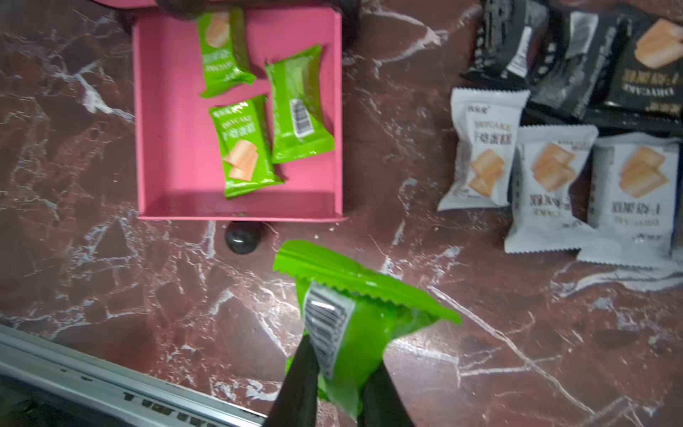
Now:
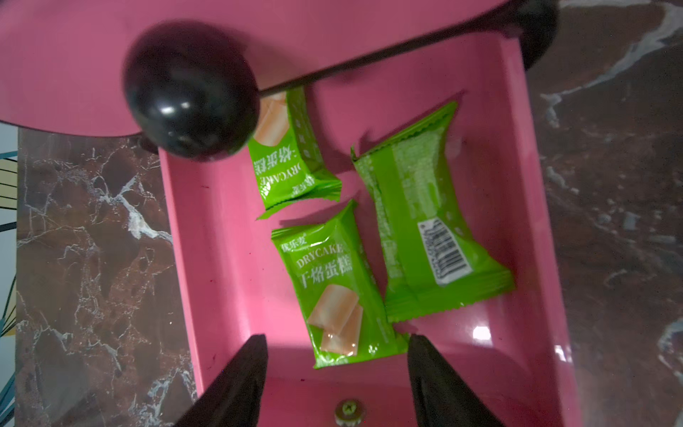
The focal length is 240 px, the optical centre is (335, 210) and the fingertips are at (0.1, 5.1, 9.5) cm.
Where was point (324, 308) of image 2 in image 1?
[235, 153]
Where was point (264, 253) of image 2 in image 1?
[200, 121]
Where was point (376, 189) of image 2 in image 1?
[273, 82]
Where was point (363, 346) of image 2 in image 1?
[255, 177]
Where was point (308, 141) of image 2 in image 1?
[240, 51]
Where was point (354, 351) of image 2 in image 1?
[249, 179]
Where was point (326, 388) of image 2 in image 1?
[231, 214]
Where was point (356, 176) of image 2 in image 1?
[266, 82]
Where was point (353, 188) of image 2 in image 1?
[263, 89]
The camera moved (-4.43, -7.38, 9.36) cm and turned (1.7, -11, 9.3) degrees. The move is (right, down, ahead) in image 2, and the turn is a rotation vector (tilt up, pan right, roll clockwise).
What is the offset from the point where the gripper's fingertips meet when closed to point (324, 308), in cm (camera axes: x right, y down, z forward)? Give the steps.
Match in image 1: (235, 153)
Lens distortion: small, but non-square pixels can throw off triangulation
Estimated depth ≈ 12.2 cm
Right of the camera ≈ -0.6 cm
Down from the camera ≈ 4.7 cm
From the fingertips = (right, down, depth) − fingertips = (-0.6, 4.7, 12.2) − (0.1, 5.1, 9.5) = (-0.7, -0.4, 2.7) cm
Between the fingers? no
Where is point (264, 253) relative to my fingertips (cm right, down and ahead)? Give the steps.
Match in image 1: (200, 121)
Lens distortion: small, but non-square pixels can throw off triangulation
Estimated depth ≈ 15.3 cm
Right of the camera ≈ -4.5 cm
Down from the camera ≈ 2.5 cm
From the fingertips = (right, down, depth) − fingertips = (-4.5, 2.5, 15.3) − (0.1, 5.1, 9.5) = (-4.6, -2.6, 5.8) cm
Between the fingers? no
